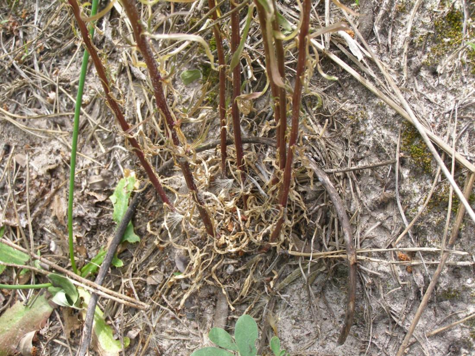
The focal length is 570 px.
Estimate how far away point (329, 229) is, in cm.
37.1
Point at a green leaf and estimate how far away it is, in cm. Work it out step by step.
Pixel: (123, 205)
Edges: (122, 178), (126, 241)
Size in the image = √((126 − 122)² + (241 − 178)²) = 63 px
True size ≈ 4.6 cm
Distance from the camera = focal length × true size ÷ size in the image = 570 × 4.6 ÷ 63 = 41.6 cm
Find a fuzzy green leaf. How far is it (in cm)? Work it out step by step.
Pixel: (65, 288)
Edges: (52, 273), (76, 300)
Size in the image = √((76 − 52)² + (300 − 273)²) = 36 px
True size ≈ 2.6 cm
Distance from the camera = focal length × true size ÷ size in the image = 570 × 2.6 ÷ 36 = 41.2 cm
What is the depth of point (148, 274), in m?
0.404
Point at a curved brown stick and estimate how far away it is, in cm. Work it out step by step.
Pixel: (348, 244)
Edges: (309, 156), (345, 340)
Size in the image = √((345 − 309)² + (340 − 156)²) = 187 px
True size ≈ 11.6 cm
Distance from the camera = focal length × true size ÷ size in the image = 570 × 11.6 ÷ 187 = 35.4 cm
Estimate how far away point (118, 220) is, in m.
0.415
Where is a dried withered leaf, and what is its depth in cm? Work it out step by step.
Pixel: (58, 209)
Edges: (56, 194), (61, 224)
Size in the image = √((61 − 56)² + (224 − 194)²) = 30 px
True size ≈ 2.4 cm
Distance from the camera = focal length × true size ÷ size in the image = 570 × 2.4 ÷ 30 = 45.6 cm
